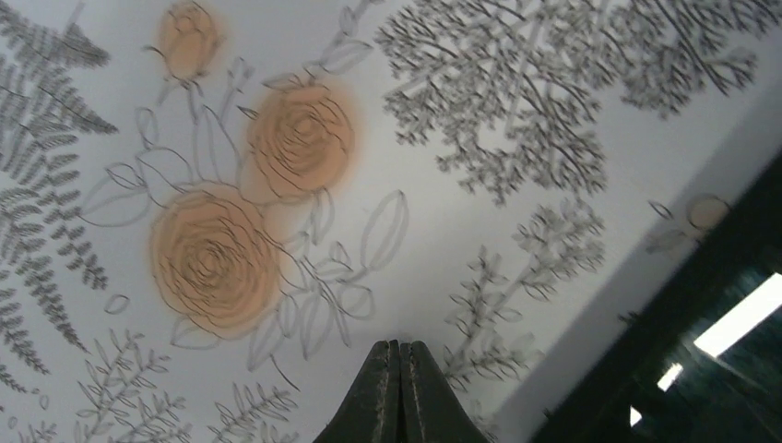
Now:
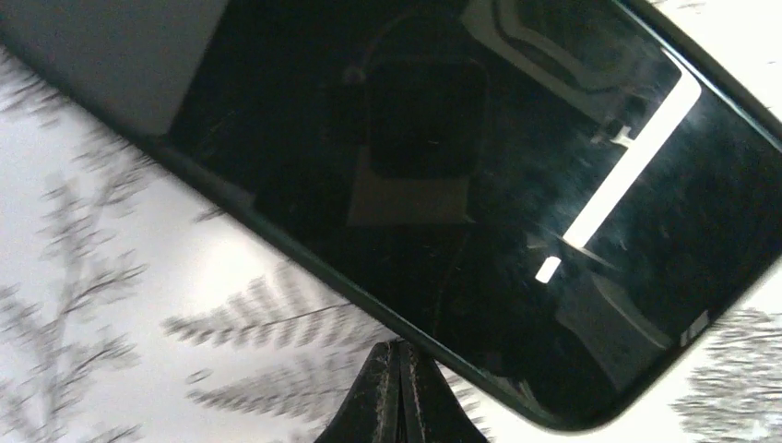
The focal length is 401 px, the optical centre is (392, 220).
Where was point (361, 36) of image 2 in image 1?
out of view
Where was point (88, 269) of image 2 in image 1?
[482, 343]
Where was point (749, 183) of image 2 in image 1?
out of view
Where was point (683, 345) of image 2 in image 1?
out of view
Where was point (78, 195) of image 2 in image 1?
[501, 272]
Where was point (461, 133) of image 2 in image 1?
out of view
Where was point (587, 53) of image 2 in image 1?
out of view
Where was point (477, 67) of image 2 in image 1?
out of view
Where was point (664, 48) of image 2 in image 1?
out of view
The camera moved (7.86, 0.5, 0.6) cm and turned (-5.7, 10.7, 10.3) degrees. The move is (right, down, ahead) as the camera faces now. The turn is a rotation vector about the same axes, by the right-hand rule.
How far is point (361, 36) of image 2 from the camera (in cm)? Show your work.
Same point in image 1: out of view, so can't triangulate
Estimated depth ≈ 7.6 cm
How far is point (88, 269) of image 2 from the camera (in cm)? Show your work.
Same point in image 1: (482, 343)
Lens distortion: small
With the camera's turn undone = (482, 343) rotated by (5.7, -10.7, -10.3) degrees = (421, 287)
Shift in x = 421 − 88 = 333 px
Pixels from centre = 421 − 392 = 29 px
Depth = (focal length × move right − pixels from centre × move ahead) ÷ shift = (401 × 7.86 − 29 × 0.6) ÷ 333 = (3151.86 − 17.4) ÷ 333 = 3134.46 ÷ 333 = 9.4 cm
